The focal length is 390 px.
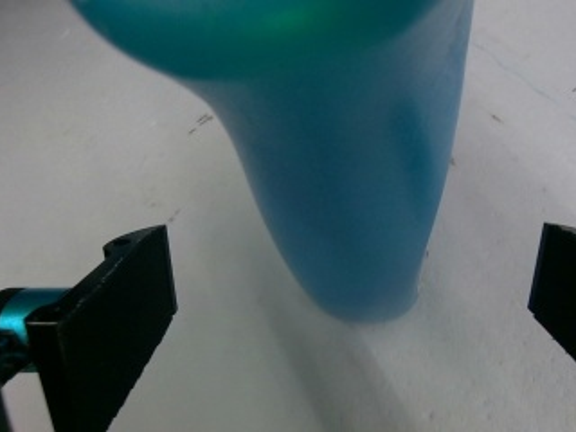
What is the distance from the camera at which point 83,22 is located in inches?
11.31

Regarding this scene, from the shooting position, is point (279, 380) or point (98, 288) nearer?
point (98, 288)

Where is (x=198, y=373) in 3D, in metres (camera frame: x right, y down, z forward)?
(-0.037, 0.065, 0.164)

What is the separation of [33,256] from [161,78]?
12.3cm

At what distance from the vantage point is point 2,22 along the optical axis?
313 mm

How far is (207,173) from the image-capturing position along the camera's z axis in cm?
20.5

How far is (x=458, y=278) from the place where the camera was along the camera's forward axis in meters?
0.154

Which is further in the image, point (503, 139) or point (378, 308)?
point (503, 139)

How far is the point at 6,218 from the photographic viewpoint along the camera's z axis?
0.736ft

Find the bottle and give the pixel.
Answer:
[351,207]

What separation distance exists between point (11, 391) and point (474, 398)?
195 millimetres

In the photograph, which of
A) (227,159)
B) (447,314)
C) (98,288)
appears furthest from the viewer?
(227,159)

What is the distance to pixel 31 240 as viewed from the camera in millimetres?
214

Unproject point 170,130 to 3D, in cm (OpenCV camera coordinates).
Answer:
(-6.6, -4.8, 22.3)

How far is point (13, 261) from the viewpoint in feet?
0.690

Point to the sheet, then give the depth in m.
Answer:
(63, 135), 0.242 m

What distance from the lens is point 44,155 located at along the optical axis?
0.783 feet

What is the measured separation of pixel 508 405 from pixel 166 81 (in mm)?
237

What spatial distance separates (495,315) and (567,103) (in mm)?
107
